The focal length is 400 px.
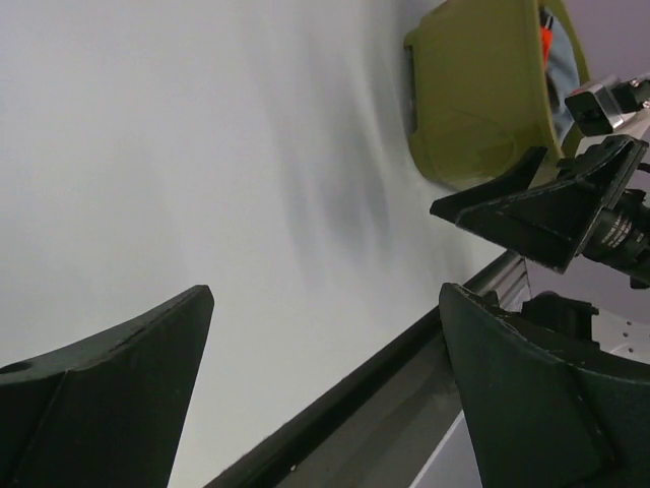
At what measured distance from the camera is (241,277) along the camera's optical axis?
30.7cm

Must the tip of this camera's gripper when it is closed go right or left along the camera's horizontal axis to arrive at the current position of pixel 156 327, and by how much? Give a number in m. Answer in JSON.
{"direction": "left", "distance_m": 0.043}

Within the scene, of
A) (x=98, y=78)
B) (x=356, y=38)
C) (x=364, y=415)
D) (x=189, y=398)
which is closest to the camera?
(x=189, y=398)

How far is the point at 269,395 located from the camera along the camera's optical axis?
0.315 m

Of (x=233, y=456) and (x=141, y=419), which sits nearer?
(x=141, y=419)

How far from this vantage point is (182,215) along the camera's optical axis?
276 millimetres

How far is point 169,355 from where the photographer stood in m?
0.111

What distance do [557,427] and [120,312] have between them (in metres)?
0.235

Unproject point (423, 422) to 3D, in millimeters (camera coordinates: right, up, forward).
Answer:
(113, -209, 472)

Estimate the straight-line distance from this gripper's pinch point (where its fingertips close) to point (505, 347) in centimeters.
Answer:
7.0

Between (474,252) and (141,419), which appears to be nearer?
(141,419)

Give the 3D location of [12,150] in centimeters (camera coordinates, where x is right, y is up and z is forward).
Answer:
(-16.7, 5.1, 20.8)

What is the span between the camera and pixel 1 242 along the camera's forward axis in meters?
0.199

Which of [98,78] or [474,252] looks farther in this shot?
[474,252]

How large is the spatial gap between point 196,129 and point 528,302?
18.95 inches

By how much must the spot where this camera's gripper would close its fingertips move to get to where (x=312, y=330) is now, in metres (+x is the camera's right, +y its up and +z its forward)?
(-0.013, -0.057, 0.208)

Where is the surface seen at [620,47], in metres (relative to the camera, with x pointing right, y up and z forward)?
(0.480, 0.329, 0.647)

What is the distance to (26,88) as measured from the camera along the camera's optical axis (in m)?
0.215

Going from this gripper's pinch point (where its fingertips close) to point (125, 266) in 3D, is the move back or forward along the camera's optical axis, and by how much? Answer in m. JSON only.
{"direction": "forward", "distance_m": 0.094}

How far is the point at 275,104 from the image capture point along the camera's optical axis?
1.157ft

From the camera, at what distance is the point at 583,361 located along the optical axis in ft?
0.256

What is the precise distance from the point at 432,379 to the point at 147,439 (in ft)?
1.481

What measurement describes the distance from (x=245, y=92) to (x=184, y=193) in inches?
4.28

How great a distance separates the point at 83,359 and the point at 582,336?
1.797 feet

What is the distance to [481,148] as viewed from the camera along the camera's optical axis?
461mm

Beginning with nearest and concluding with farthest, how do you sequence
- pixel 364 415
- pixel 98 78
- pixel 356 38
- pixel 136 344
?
pixel 136 344, pixel 98 78, pixel 364 415, pixel 356 38

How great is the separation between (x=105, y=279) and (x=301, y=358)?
17.3cm
